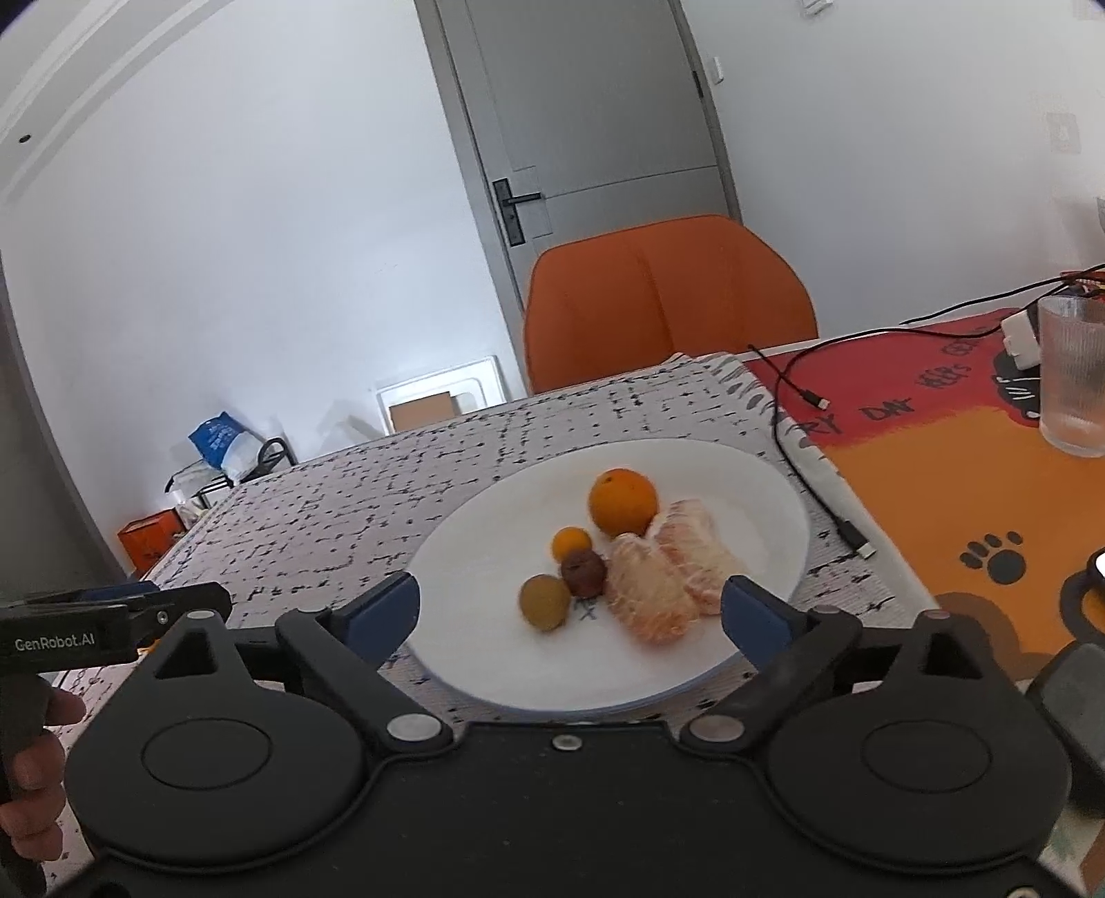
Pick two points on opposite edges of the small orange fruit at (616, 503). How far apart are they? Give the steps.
Real size ≈ 3.9 cm
Endpoints: (588, 506), (657, 499)
Apparent size = √((657 − 588)² + (506 − 499)²) = 69 px
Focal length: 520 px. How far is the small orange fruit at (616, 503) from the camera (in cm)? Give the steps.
Distance from the camera = focal length × real size / apparent size = 520 × 3.9 / 69 = 29.4 cm
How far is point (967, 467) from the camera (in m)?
0.268
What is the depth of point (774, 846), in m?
0.036
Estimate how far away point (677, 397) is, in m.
0.471
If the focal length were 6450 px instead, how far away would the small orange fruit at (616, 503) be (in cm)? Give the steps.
Distance from the camera = focal length × real size / apparent size = 6450 × 3.9 / 69 = 364.6 cm
